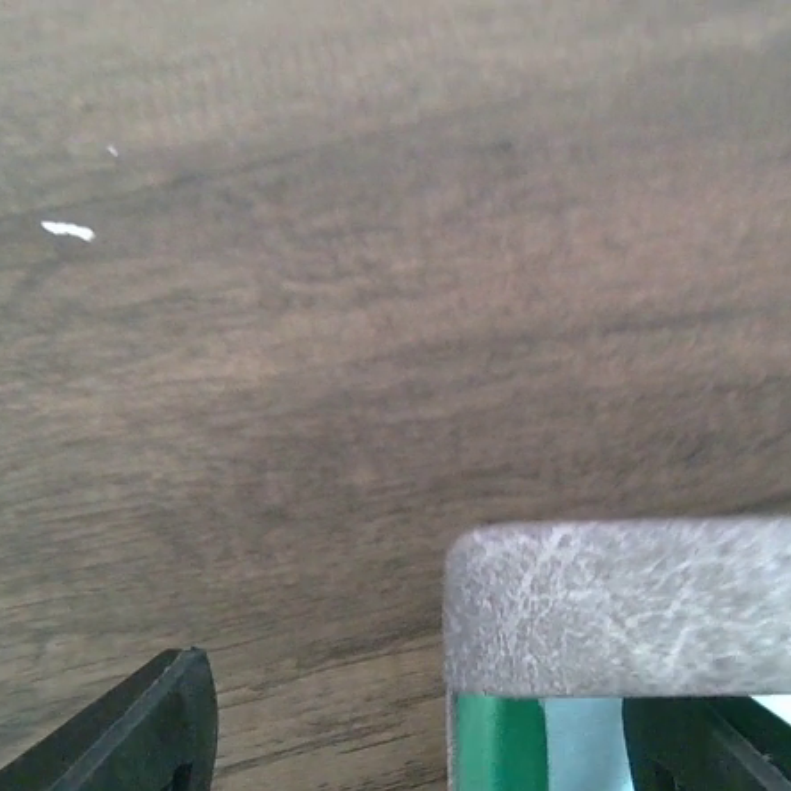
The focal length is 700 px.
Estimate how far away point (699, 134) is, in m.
0.195
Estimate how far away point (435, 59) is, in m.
0.210
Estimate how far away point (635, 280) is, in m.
0.178
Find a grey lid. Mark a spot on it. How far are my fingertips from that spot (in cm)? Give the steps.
Where the fingertips would meet: at (421, 688), depth ≈ 9.5 cm
Grey lid: at (743, 604), depth ≈ 6.7 cm
Ahead = object depth - fingertip depth = 6.7 - 9.5 = -2.8 cm
Right of the fingertips ≈ 3.1 cm
Down from the fingertips ≈ -1.8 cm
Distance = sqrt(ahead^2 + right^2 + down^2) = sqrt((-2.8)^2 + 3.1^2 + (-1.8)^2) = 4.5 cm
